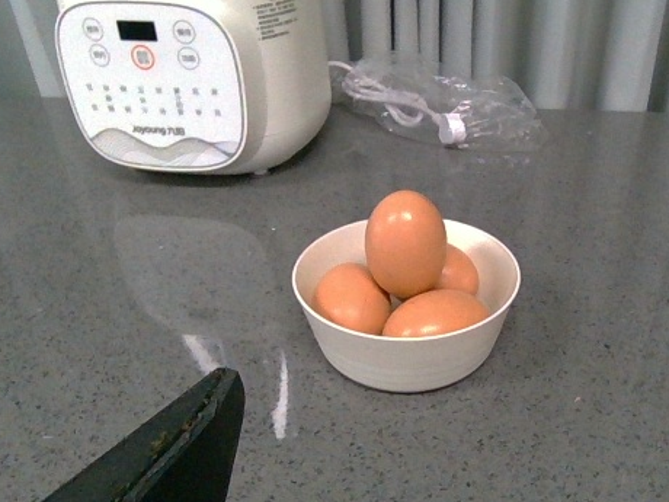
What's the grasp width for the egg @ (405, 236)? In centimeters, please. 4.0 cm, roughly.
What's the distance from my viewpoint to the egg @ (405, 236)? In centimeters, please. The depth is 28.2 cm.
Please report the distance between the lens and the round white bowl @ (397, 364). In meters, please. I'd estimate 0.271 m.
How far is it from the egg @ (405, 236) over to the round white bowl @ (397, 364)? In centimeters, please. Roughly 6.1 cm in a straight line.
